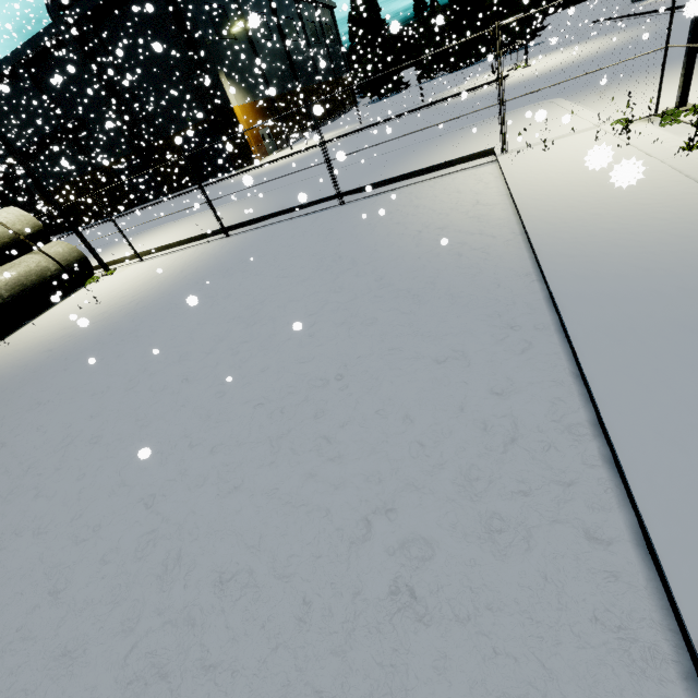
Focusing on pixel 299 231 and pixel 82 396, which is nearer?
pixel 82 396

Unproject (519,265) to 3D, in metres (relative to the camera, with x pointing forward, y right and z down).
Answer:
(5.57, 2.72, -1.33)

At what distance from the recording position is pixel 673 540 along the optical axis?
2230mm

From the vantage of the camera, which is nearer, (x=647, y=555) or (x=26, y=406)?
(x=647, y=555)

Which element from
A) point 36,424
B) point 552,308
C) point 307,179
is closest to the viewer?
point 552,308

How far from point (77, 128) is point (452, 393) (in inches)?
1986

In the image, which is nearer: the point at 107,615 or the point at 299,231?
the point at 107,615

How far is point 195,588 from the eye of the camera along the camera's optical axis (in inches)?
124

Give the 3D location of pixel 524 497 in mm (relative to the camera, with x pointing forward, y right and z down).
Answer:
(2859, 1434, 1220)

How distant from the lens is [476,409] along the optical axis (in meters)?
3.68

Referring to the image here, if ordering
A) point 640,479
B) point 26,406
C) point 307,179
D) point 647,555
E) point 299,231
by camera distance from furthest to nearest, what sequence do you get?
point 307,179, point 299,231, point 26,406, point 640,479, point 647,555

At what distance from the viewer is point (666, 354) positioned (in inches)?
129

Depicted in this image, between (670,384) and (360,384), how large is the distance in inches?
121

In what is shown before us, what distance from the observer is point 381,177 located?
12867 mm

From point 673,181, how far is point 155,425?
9.24 metres

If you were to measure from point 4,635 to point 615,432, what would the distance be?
19.5ft

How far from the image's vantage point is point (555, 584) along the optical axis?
2.37 metres

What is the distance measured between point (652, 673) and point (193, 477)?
14.0 ft

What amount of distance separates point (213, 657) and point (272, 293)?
21.1 ft

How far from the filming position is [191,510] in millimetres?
3842

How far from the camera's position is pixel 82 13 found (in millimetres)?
30266

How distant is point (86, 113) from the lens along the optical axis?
36594mm

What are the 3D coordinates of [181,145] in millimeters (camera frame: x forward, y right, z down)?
(36812, -17658, -21455)
